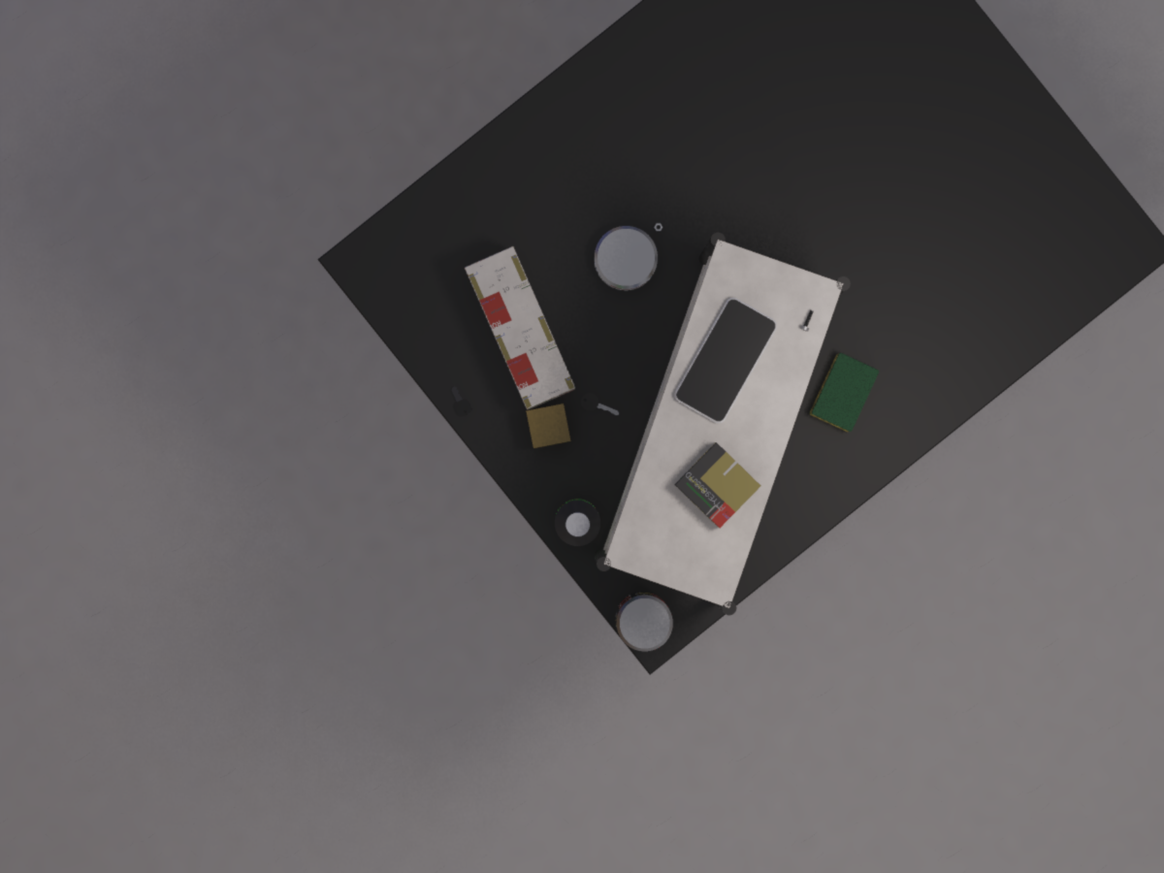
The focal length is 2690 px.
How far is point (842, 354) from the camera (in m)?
3.604
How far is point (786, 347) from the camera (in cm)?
333.4
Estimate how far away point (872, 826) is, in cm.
443.1
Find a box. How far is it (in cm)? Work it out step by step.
Position in the image: (520, 328)
Edge pixels: (489, 257), (551, 399)
Span in the image = sqrt((551 - 489)^2 + (399 - 257)^2) = 155 px
Real span: about 20.5 cm
Depth = focal length * real span / span in the image = 2690 * 20.5 / 155 = 355.8 cm
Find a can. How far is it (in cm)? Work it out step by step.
Position in the image: (626, 258)
Edge pixels: (626, 226), (626, 289)
Span in the image = 289 - 226 = 63 px
Real span: about 8.5 cm
Depth = focal length * real span / span in the image = 2690 * 8.5 / 63 = 362.9 cm
